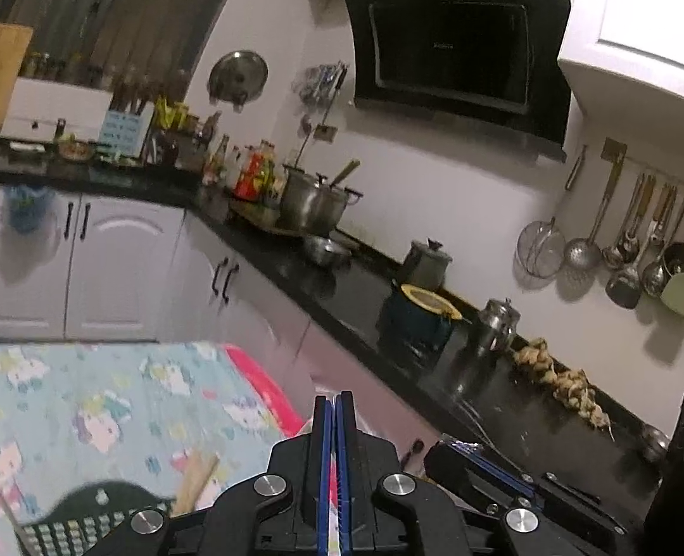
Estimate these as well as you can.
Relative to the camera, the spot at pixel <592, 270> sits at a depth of 912 millimetres.
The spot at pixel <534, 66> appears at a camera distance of 869 millimetres.
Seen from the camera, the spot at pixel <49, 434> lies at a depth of 395 millimetres.
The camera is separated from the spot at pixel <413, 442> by 622 millimetres.
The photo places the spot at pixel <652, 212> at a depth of 786 millimetres.
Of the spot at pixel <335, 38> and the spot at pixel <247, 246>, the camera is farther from the spot at pixel <335, 38>.
